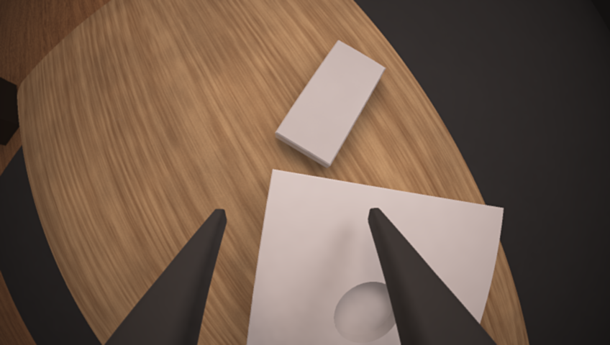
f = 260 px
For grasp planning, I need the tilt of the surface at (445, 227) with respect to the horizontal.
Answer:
about 0 degrees
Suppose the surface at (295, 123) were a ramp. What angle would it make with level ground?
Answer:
about 0 degrees
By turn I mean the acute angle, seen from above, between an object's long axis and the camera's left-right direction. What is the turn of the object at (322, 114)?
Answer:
about 59 degrees
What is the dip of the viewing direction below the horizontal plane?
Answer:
about 83 degrees
